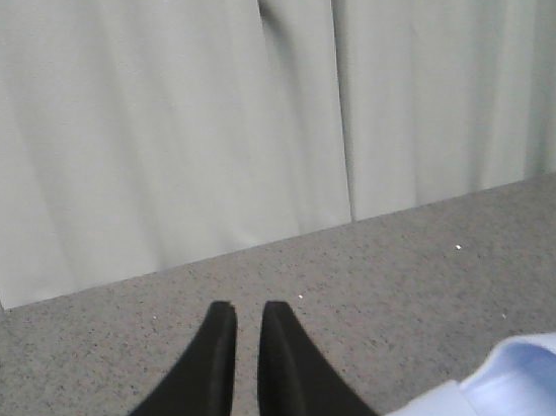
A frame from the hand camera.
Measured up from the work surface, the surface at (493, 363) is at 6.1 centimetres.
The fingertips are 25.6 centimetres off the work surface.
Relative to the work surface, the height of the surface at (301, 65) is 21.1 centimetres.
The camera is 33.7 centimetres above the work surface.
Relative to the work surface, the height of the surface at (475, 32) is 21.0 centimetres.
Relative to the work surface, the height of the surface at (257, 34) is 25.1 centimetres.
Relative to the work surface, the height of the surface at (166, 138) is 15.6 centimetres.
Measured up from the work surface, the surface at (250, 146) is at 13.1 centimetres.
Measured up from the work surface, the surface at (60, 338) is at 0.0 centimetres.
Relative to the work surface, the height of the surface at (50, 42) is 27.4 centimetres.
